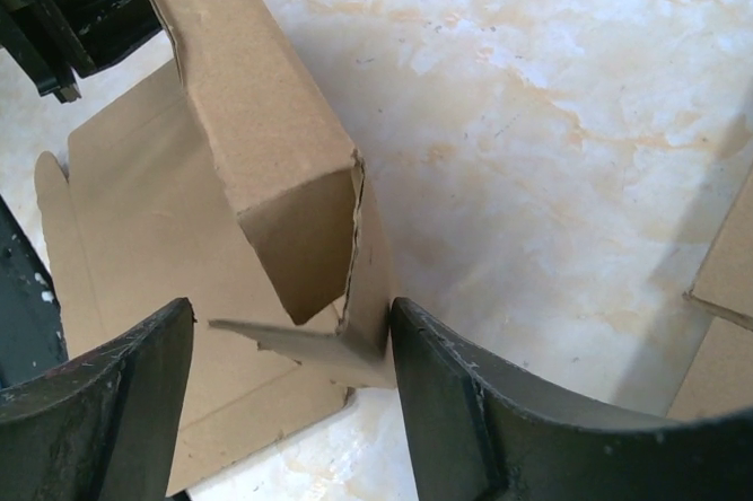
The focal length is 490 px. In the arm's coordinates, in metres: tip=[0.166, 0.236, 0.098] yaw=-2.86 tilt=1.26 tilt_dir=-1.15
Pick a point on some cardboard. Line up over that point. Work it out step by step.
Cardboard: pixel (735, 375)
Going straight down, the gripper lands at: (369, 347)
Offset right in the image ~ 0.121 m
Offset up in the image ~ -0.019 m
Image right, in the arm's axes = (cos(yaw), sin(yaw)) = (cos(-2.86), sin(-2.86)) = (-0.961, -0.278)
Image up, in the arm's axes = (-sin(yaw), cos(yaw)) = (0.278, -0.961)
Move = offset right * image right + offset up * image up = 0.121 * (-0.961, -0.278) + (-0.019) * (0.278, -0.961) = (-0.122, -0.015) m
Goal = tip + move = (0.166, 0.236) + (-0.122, -0.015) = (0.044, 0.221) m
Distance to move = sqrt((-0.122)**2 + (-0.015)**2) = 0.123 m
Lined up already (within 0.02 m)? 0.123 >= 0.02, so no
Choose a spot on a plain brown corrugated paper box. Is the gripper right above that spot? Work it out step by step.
Plain brown corrugated paper box: pixel (210, 208)
Going straight down, the gripper lands at: (369, 347)
Offset right in the image ~ -0.091 m
Offset up in the image ~ 0.085 m
Image right, in the arm's axes = (cos(yaw), sin(yaw)) = (cos(-2.86), sin(-2.86)) = (-0.961, -0.278)
Image up, in the arm's axes = (-sin(yaw), cos(yaw)) = (0.278, -0.961)
Move = offset right * image right + offset up * image up = -0.091 * (-0.961, -0.278) + 0.085 * (0.278, -0.961) = (0.111, -0.056) m
Goal = tip + move = (0.166, 0.236) + (0.111, -0.056) = (0.277, 0.180) m
Distance to move = sqrt(0.111**2 + (-0.056)**2) = 0.124 m
Lined up (within 0.02 m)? 0.124 >= 0.02, so no
